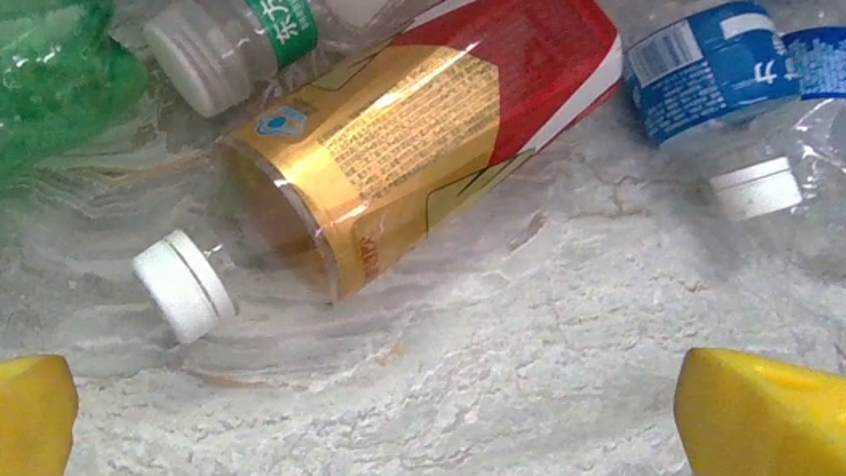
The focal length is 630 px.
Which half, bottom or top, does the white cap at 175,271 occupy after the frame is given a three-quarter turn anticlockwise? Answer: Top.
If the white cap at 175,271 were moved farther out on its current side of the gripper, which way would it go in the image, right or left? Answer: Left.
